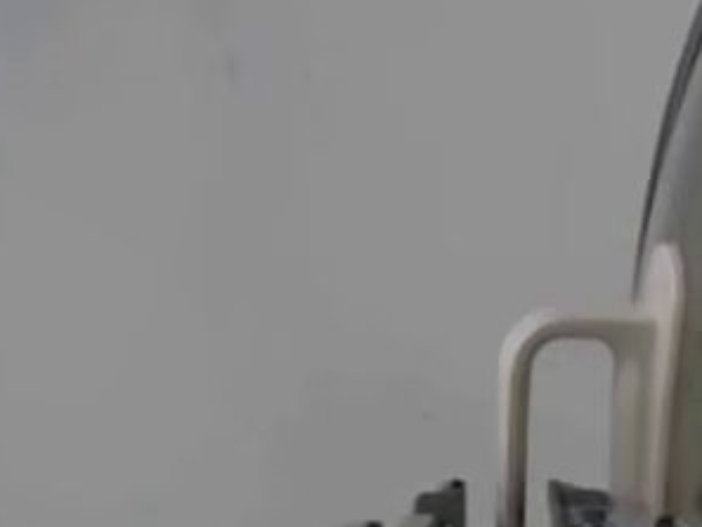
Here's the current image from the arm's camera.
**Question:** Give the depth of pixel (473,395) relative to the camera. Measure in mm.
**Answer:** Maybe 515 millimetres.

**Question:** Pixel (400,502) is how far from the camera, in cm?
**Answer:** 53.2 centimetres, roughly.

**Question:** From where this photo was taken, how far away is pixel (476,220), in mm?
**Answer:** Close to 504 millimetres.

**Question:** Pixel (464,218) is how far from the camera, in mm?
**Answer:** Roughly 505 millimetres.

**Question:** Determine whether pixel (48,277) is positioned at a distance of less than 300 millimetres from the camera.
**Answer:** no

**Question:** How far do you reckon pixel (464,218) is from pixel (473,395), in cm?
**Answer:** The distance is about 11.9 centimetres.

